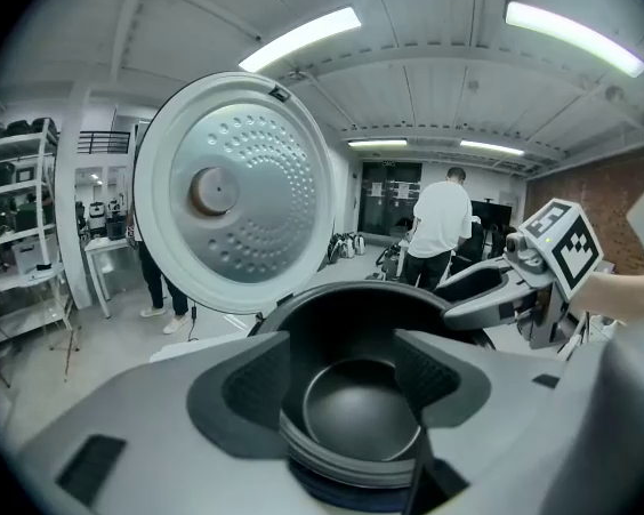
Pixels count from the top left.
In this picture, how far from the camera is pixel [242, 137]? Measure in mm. 145 mm
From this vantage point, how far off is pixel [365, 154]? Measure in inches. 163.3 in
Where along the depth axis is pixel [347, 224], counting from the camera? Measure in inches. 183.0 in
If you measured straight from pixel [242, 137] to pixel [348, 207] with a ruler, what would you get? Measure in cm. 460.1 cm
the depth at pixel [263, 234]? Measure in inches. 7.7 in
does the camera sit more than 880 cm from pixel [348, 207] nope
